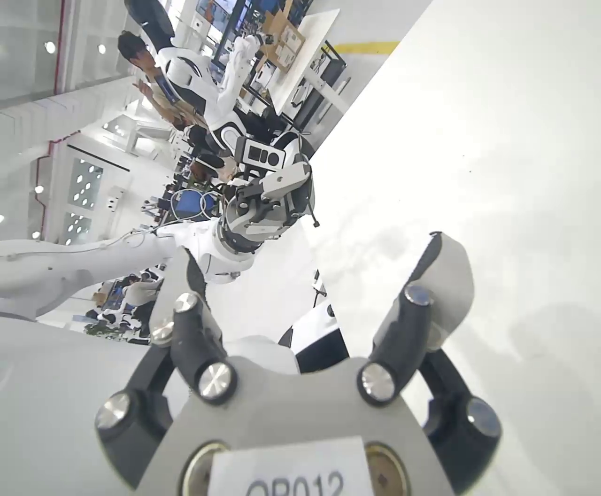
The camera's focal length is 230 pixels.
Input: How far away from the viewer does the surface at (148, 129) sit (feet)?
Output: The camera is 15.4 feet from the surface at (148, 129).
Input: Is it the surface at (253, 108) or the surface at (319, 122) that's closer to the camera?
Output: The closer one is the surface at (319, 122).
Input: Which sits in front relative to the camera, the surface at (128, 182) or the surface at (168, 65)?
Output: Closer: the surface at (168, 65)
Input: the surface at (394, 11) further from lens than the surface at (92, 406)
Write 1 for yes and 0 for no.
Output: 1
